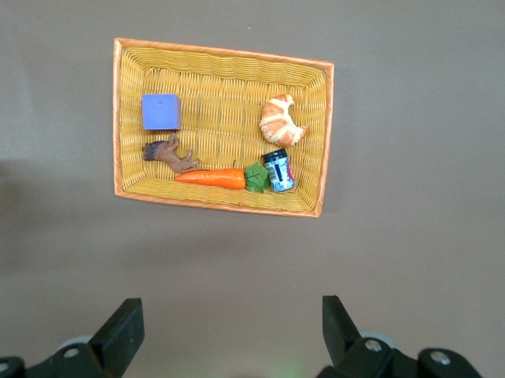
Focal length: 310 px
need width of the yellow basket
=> 39.4 centimetres
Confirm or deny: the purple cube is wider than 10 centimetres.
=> no
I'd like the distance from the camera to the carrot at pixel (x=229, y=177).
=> 60.0 centimetres
